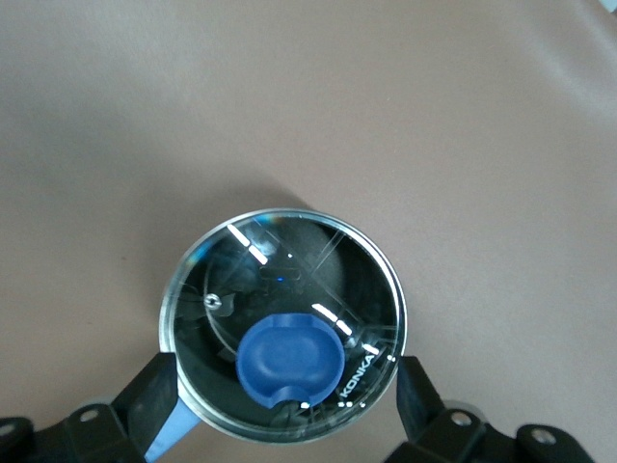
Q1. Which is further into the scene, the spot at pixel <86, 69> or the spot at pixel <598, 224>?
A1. spot at pixel <598, 224>

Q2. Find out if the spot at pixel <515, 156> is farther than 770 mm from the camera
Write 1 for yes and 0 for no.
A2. 0

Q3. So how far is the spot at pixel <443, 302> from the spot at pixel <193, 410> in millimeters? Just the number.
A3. 238

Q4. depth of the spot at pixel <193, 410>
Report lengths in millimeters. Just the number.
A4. 260

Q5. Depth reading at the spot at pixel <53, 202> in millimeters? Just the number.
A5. 311

